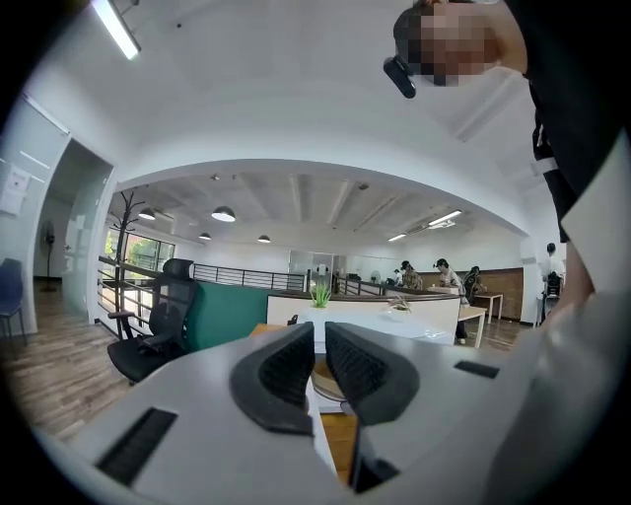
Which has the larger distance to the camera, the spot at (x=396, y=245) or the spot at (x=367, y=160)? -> The spot at (x=396, y=245)
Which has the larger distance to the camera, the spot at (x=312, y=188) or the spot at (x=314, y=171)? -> The spot at (x=312, y=188)
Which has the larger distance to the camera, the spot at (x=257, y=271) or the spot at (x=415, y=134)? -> The spot at (x=257, y=271)
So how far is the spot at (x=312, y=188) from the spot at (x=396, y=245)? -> ~3.99 m
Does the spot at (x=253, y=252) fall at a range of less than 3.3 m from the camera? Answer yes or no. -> No
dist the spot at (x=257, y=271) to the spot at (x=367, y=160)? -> ~5.98 m
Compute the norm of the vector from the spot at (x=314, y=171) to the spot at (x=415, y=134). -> ~1.52 m
